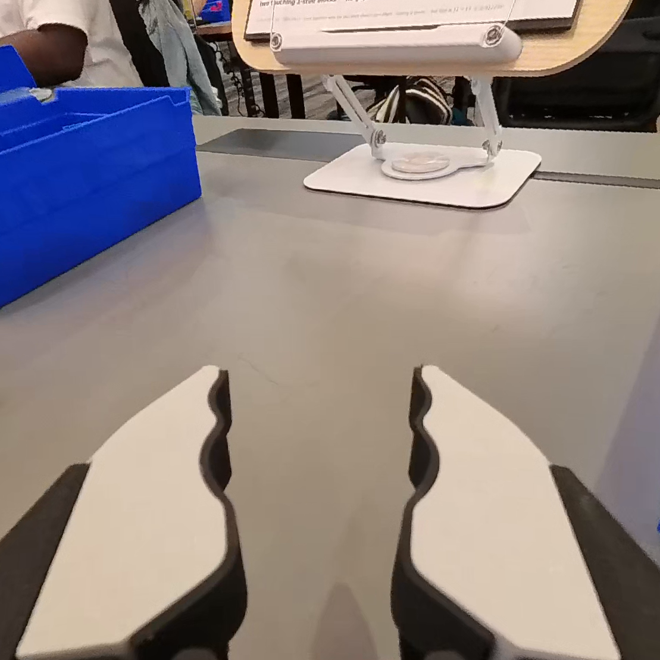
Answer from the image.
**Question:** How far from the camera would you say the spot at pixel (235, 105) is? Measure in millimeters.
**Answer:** around 4077 mm

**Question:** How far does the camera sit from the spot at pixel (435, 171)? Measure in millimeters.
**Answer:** around 539 mm

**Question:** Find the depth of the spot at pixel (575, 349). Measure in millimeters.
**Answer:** around 285 mm

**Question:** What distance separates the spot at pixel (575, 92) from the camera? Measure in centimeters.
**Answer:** around 170.0 cm

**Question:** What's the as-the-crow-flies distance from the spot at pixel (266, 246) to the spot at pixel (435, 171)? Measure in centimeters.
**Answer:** around 21.1 cm

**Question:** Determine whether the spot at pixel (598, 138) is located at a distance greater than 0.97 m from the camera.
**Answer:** nope

